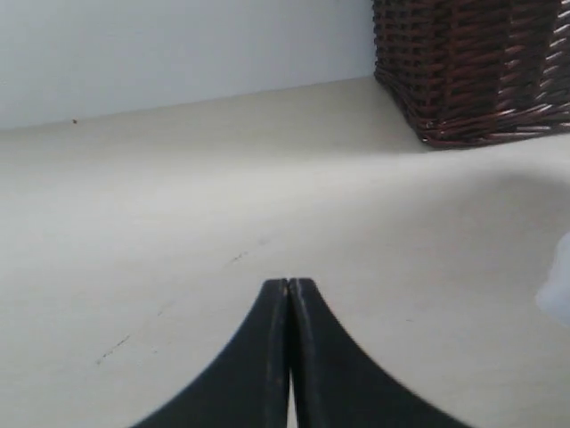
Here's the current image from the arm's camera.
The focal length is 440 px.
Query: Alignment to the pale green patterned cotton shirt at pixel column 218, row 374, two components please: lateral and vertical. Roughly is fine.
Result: The camera can't see the pale green patterned cotton shirt from here.
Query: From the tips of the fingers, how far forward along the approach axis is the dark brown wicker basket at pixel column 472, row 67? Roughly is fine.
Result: approx. 14 inches
